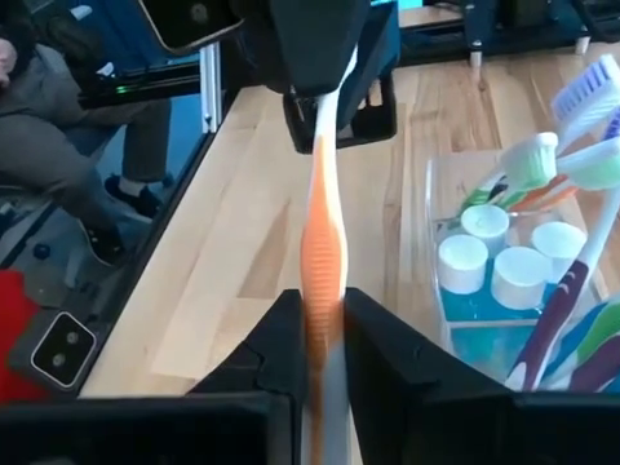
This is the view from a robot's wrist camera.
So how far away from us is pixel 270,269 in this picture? 34.6 cm
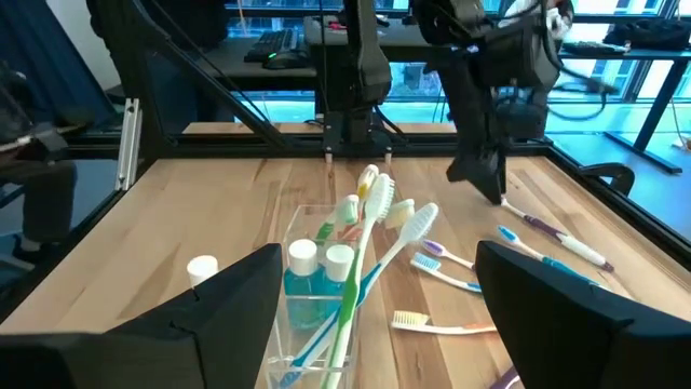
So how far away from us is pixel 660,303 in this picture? 36.0 cm
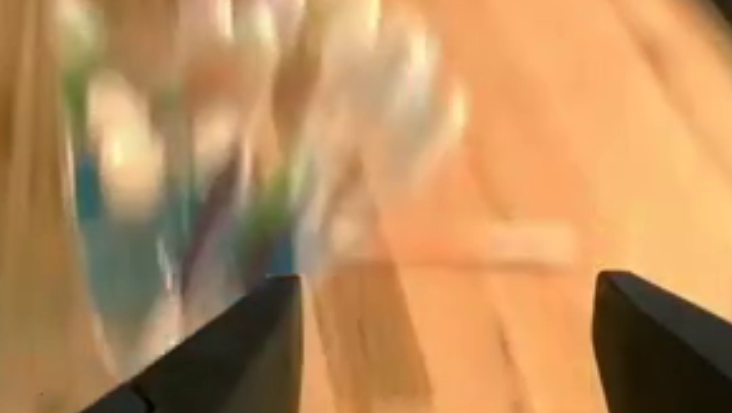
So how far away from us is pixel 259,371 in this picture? 8.1 cm
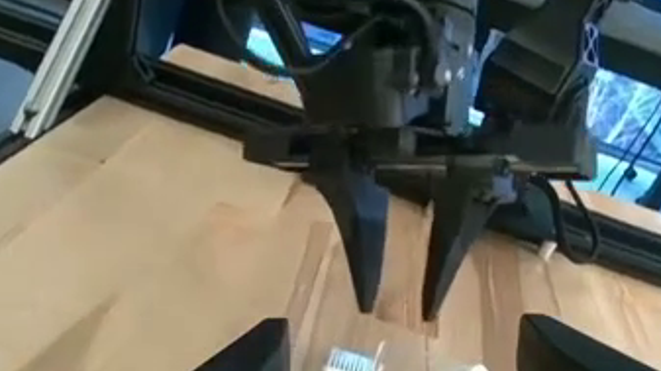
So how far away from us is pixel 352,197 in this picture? 32.6 cm
